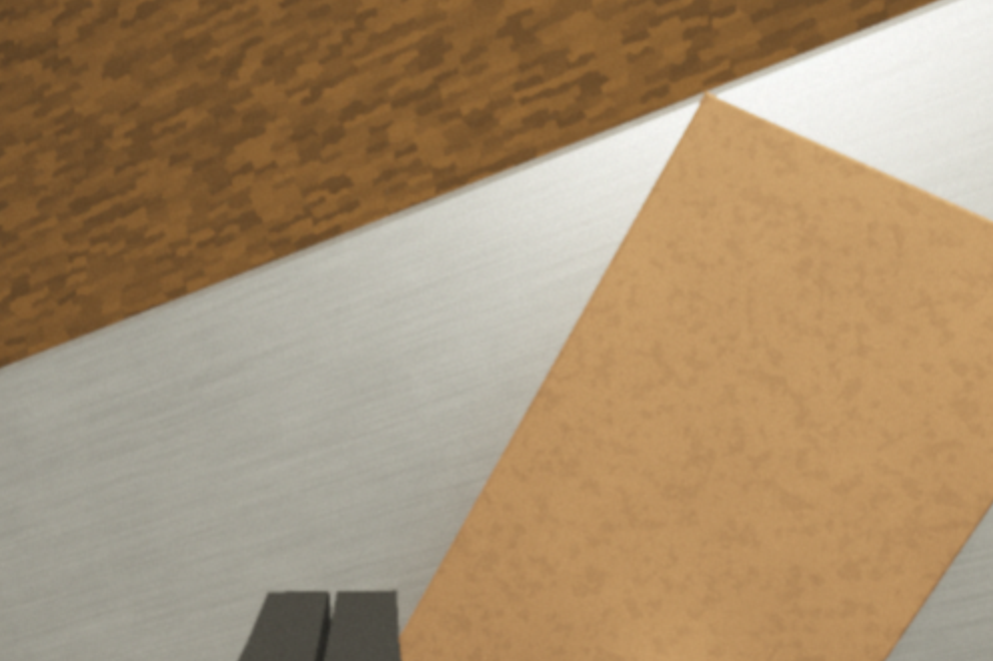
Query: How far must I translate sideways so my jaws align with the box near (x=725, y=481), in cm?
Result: Right 5.7 cm
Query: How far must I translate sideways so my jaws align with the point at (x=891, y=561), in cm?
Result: Right 8.0 cm
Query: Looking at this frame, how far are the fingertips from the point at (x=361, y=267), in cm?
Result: 9.0 cm
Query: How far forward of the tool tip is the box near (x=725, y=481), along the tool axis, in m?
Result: 0.033 m
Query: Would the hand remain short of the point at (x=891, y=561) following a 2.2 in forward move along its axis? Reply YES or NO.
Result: NO
